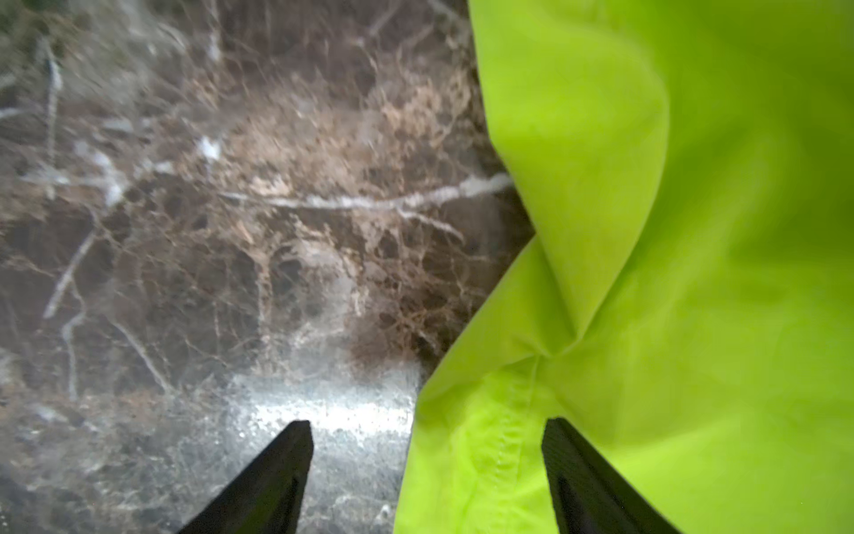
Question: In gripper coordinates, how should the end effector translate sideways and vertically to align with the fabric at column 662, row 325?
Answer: Right 3.4 in / up 0.8 in

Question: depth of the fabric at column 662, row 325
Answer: 4.3 in

